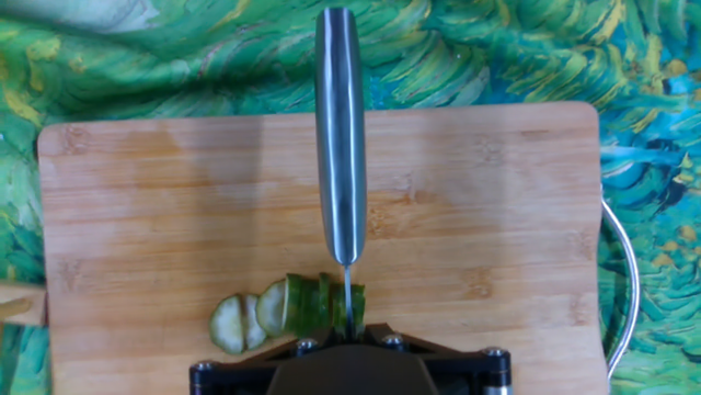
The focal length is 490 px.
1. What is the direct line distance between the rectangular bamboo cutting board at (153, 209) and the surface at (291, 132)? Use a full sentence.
The real-world distance between the rectangular bamboo cutting board at (153, 209) and the surface at (291, 132) is approximately 9.3 cm.
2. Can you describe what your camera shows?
A knife with a metal handle is upright over sliced cucumber on a wooden cutting board, which lies on a green and blue painted-looking cloth, with part of my black gripper at the bottom of the view.
